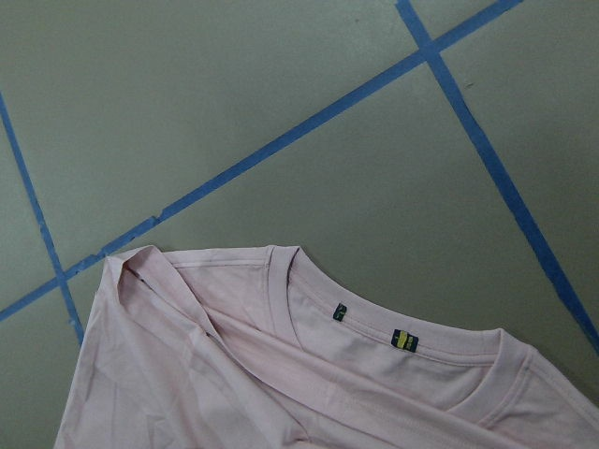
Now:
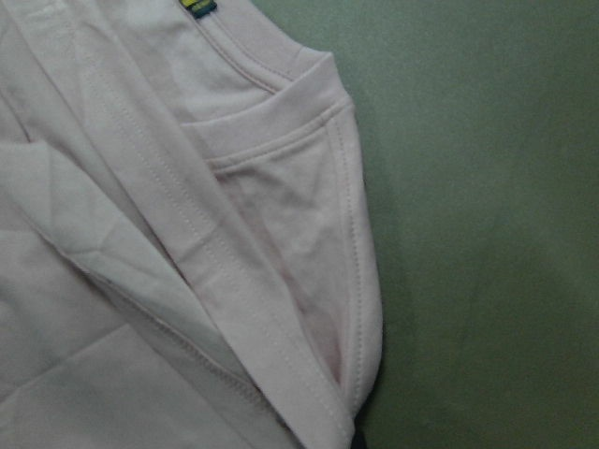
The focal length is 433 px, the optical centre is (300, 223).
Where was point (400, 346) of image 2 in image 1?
out of view
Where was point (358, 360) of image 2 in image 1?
out of view
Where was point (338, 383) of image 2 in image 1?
out of view
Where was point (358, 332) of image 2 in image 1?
out of view
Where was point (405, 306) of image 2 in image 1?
out of view
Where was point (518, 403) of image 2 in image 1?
out of view
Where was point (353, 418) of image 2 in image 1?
out of view
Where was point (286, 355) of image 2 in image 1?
out of view
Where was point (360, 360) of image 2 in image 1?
out of view
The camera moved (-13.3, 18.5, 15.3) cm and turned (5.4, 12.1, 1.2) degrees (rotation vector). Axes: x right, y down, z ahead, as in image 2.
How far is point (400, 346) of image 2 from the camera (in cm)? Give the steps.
Same point in image 1: out of view, so can't triangulate
Depth ≈ 15.8 cm
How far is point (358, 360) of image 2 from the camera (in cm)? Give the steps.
Same point in image 1: out of view, so can't triangulate
Depth ≈ 15.6 cm
